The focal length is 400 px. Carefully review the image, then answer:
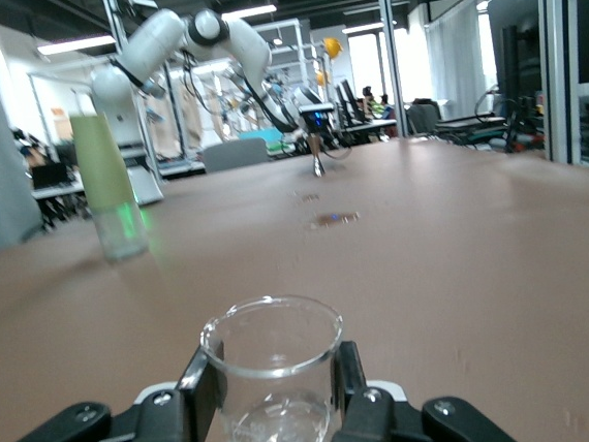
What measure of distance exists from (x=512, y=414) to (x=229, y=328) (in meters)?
0.155

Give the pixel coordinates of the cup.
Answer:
[271, 371]

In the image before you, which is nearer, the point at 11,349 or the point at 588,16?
the point at 11,349

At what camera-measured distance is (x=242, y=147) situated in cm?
273.4

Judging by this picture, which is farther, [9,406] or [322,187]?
[322,187]

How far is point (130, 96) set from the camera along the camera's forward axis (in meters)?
1.121

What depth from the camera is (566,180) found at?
0.586 meters

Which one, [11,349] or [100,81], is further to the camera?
[100,81]

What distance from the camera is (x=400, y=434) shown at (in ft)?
0.344

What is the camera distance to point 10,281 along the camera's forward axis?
2.117 feet

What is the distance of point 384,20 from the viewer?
1.698 metres

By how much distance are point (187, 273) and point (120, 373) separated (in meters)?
0.217

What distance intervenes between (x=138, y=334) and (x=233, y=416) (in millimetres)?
270

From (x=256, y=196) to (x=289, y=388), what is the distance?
885 mm

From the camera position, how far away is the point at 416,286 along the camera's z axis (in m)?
0.361

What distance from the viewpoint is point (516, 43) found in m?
1.134

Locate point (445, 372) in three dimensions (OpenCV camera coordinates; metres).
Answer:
(0.093, 0.093, 0.244)

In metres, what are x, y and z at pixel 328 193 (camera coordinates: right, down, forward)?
(0.074, -0.060, 0.873)
